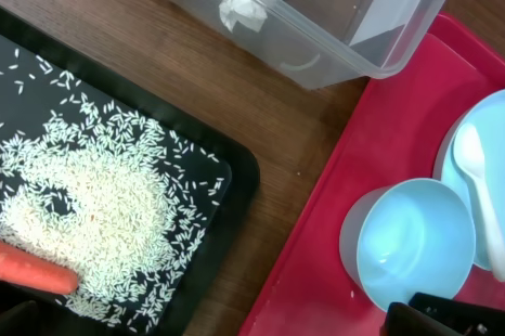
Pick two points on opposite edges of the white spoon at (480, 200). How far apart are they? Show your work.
Physical size ≈ 15.7 cm
Endpoints: (461, 126), (502, 281)
Apparent size = √((502 − 461)² + (281 − 126)²) = 160 px
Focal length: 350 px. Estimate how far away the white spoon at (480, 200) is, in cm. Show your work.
Distance from the camera = focal length × physical size / apparent size = 350 × 15.7 / 160 = 34.3 cm
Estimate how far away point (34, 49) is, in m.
0.25
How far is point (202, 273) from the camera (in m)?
0.29
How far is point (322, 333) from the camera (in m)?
0.33
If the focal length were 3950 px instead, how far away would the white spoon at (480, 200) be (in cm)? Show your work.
Distance from the camera = focal length × physical size / apparent size = 3950 × 15.7 / 160 = 387.6 cm
